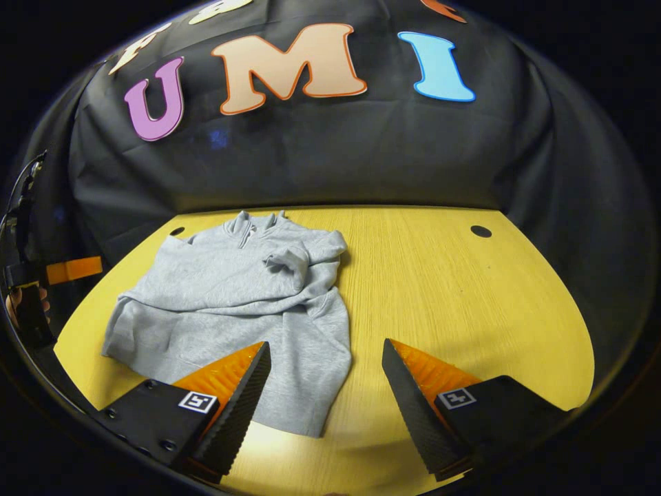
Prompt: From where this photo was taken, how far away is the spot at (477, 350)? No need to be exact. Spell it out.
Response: Twenty-one centimetres

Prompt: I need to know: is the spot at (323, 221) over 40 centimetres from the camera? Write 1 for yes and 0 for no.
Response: 1

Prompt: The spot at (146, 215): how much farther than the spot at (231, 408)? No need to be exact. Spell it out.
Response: Fifty-four centimetres

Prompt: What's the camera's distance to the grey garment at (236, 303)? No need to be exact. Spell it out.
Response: Twenty-nine centimetres

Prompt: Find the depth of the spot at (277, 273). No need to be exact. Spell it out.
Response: Thirty-two centimetres

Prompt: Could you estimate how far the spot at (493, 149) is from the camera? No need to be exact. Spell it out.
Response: Forty-three centimetres

